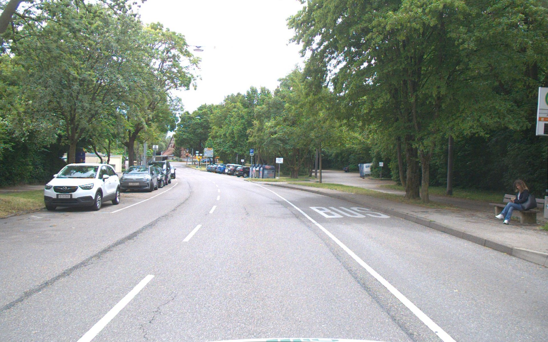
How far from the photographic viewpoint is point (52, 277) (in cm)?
643

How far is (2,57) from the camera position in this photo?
43.3 ft

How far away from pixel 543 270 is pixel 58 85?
19585mm

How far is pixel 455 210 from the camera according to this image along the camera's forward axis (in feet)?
55.5

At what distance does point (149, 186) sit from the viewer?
27.1 meters

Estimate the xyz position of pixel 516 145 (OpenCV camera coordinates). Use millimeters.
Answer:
(13292, -1227, 25782)

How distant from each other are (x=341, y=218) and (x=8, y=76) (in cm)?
2219

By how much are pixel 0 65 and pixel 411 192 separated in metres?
17.5

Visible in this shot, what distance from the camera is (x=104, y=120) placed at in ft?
80.6

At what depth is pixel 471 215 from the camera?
584 inches

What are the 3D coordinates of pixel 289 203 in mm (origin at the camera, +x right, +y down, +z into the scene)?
(481, 1468, 20392)

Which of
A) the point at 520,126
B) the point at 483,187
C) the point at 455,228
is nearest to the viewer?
the point at 455,228

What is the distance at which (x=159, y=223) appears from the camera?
12.8 metres

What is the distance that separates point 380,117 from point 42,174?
2047 cm

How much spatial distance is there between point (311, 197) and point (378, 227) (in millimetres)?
12048

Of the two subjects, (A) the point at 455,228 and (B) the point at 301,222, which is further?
(B) the point at 301,222

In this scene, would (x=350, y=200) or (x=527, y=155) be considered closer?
(x=350, y=200)

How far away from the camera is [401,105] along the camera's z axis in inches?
908

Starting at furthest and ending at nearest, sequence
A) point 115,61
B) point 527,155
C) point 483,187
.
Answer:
point 483,187 > point 527,155 > point 115,61

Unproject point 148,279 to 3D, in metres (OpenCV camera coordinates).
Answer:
(-1.79, 1.46, 6.35)

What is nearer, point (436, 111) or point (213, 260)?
point (213, 260)

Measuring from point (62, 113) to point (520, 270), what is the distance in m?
21.4

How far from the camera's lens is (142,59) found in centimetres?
2155
